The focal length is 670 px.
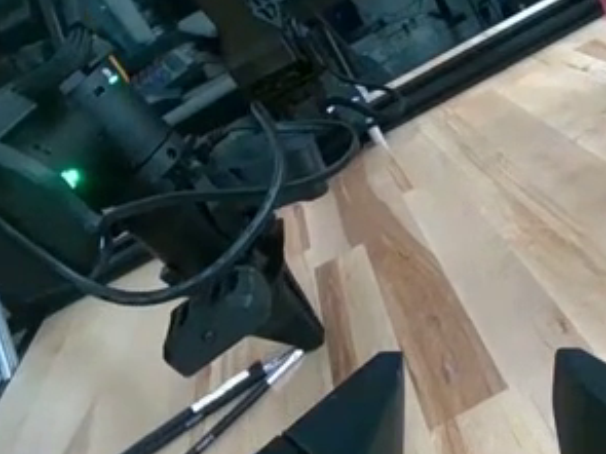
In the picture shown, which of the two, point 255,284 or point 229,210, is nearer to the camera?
point 255,284

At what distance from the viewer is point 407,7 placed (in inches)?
162.92

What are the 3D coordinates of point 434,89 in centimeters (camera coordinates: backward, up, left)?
(-73.7, 15.3, -14.8)

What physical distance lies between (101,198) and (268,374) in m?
0.17

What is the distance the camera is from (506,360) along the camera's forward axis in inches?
12.78

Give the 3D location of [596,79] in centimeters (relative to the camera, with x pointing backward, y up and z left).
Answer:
(-56.1, 13.2, -25.9)

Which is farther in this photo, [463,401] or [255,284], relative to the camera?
[255,284]

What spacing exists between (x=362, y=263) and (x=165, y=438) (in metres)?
0.18

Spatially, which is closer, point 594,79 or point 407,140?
point 594,79

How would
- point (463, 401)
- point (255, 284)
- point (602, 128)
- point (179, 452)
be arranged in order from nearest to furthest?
point (463, 401) → point (255, 284) → point (179, 452) → point (602, 128)

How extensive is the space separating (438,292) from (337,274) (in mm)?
113

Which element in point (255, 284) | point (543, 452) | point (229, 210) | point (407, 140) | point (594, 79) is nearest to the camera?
point (543, 452)

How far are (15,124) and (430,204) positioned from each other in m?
0.31

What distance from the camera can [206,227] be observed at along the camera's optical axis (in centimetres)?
37.7

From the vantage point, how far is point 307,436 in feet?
0.24

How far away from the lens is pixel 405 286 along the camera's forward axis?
0.44m

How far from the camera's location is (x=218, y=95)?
1140mm

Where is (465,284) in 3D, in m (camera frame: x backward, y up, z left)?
(-0.402, -0.036, -0.101)

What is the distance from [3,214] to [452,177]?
34.8 cm

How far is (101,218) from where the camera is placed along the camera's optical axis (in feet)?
1.02

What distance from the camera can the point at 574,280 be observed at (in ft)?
1.14

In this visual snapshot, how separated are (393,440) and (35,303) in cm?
77.2

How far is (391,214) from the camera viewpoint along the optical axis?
548 millimetres
